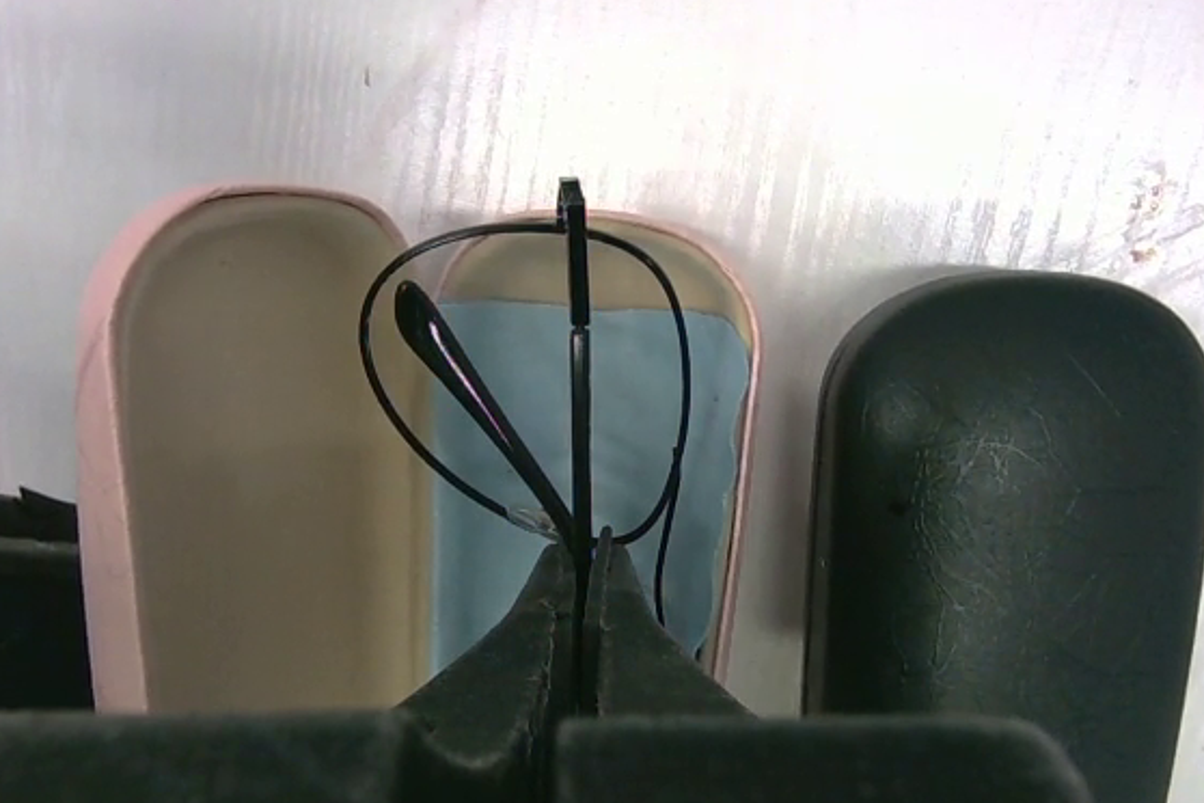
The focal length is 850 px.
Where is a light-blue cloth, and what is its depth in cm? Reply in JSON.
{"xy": [516, 339], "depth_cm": 15.2}
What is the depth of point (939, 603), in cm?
13.3
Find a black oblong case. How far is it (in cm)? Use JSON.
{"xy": [1015, 437], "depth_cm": 12.7}
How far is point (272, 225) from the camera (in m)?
0.125
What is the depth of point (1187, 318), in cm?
15.1
